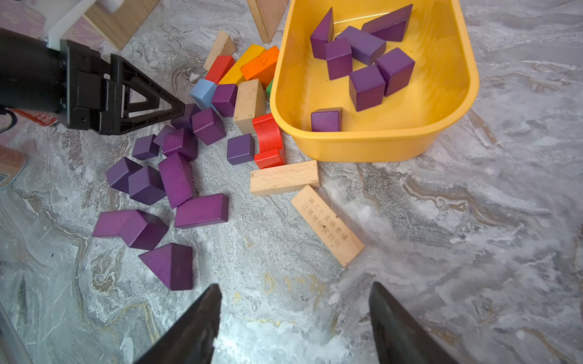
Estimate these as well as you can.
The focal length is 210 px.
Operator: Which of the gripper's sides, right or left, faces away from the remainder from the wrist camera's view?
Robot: Right.
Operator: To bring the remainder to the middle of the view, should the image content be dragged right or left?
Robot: Right.
